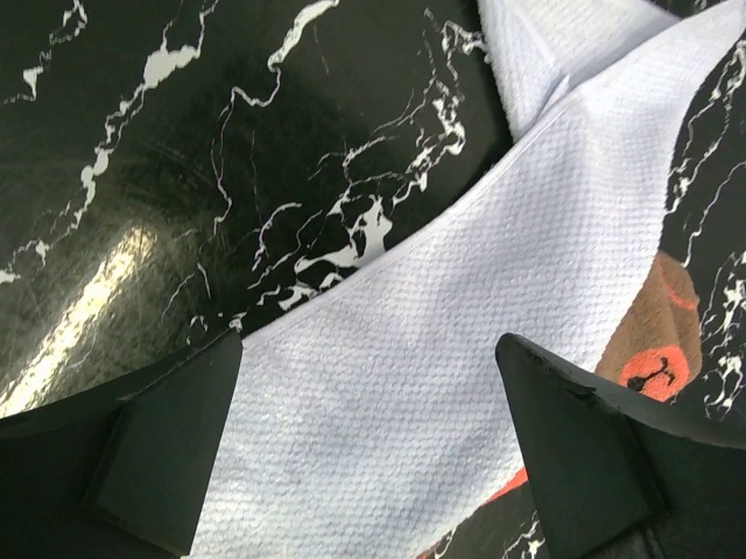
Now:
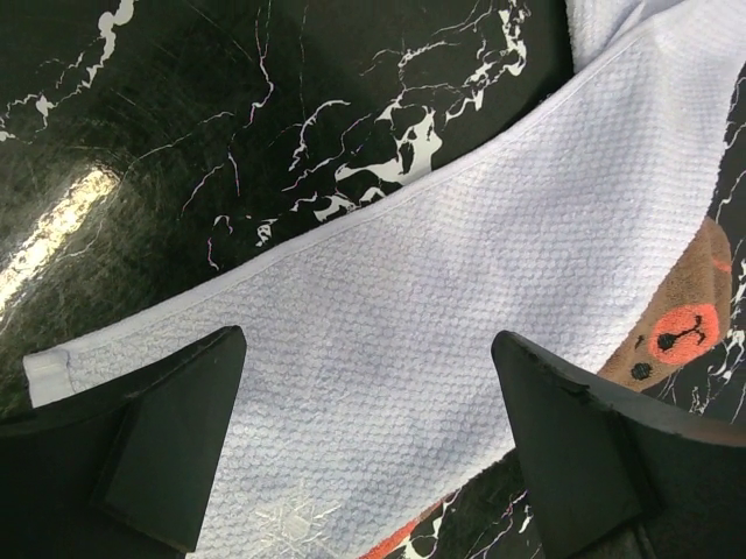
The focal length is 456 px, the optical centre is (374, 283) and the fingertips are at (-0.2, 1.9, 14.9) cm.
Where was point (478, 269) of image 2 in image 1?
[435, 337]
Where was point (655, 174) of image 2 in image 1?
[591, 234]
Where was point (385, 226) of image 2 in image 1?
[345, 306]
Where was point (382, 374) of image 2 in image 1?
[350, 444]
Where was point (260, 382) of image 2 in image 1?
[239, 461]
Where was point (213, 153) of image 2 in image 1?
[184, 265]
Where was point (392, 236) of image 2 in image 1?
[352, 316]
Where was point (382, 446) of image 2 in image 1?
[357, 510]
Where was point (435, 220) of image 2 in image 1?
[389, 297]
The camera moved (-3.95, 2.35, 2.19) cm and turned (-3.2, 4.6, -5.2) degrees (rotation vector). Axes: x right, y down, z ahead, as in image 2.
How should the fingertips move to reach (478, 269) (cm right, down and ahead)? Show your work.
Same point in image 1: (435, 337)
Lens distortion: small
Without the rotation = (435, 337) rotated by (3.2, -4.6, 5.2) degrees = (394, 315)
Disparity in x = 394 − 478 = -84 px
Pixels from centre = 394 − 374 = 20 px
Depth = (focal length × move right − pixels from centre × move ahead) ÷ disparity = (456 × (-3.95) − 20 × 2.19) ÷ (-84) = (-1801.2 − 43.8) ÷ (-84) = -1845 ÷ (-84) = 22.0 cm
Right of the camera = (x − centre x) × depth ÷ focal length = (478 − 374) × 22.0 ÷ 456 = 5.0 cm
Down from the camera = (y − centre y) × depth ÷ focal length = (269 − 283) × 22.0 ÷ 456 = -0.7 cm
From the fingertips = (right, down, depth) − fingertips = (5.0, -0.7, 22.0) − (-0.2, 1.9, 14.9) = (5.2, -2.6, 7.1) cm
If I closed now, would that point be between the fingertips? no
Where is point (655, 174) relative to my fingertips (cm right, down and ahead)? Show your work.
Same point in image 1: (591, 234)
Lens distortion: small
Without the rotation = (591, 234) rotated by (3.2, -4.6, 5.2) degrees = (553, 228)
Disparity in x = 553 − 655 = -102 px
Pixels from centre = 553 − 374 = 179 px
Depth = (focal length × move right − pixels from centre × move ahead) ÷ disparity = (456 × (-3.95) − 179 × 2.19) ÷ (-102) = (-1801.2 − 392.01) ÷ (-102) = -2193.21 ÷ (-102) = 21.5 cm
Right of the camera ≈ 13.4 cm
Down from the camera ≈ -5.2 cm
From the fingertips = (right, down, depth) − fingertips = (13.4, -5.2, 21.5) − (-0.2, 1.9, 14.9) = (13.6, -7.1, 6.6) cm
If I closed now, would that point be between the fingertips? no
